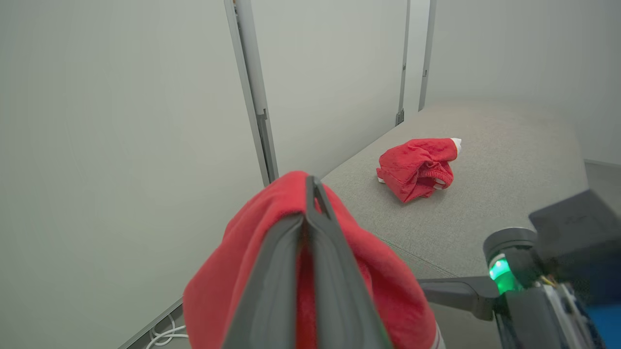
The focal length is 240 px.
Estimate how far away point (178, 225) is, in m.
0.610
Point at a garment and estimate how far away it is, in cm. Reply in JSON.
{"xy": [415, 172], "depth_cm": 44.2}
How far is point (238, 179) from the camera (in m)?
0.725
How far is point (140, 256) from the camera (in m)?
0.554
